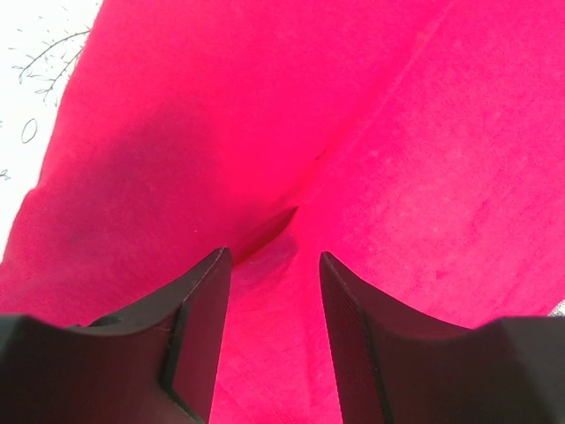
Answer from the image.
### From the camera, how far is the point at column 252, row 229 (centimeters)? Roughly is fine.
Somewhere near 17 cm.

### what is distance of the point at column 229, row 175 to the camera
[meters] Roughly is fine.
Approximately 0.16 m.

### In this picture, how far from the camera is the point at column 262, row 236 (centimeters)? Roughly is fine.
The depth is 18 cm.

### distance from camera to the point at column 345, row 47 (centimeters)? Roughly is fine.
Its depth is about 14 cm.

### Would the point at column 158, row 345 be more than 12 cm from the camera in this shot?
no

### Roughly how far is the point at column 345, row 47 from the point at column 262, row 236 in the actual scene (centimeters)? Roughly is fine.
Best guess: 9 cm.

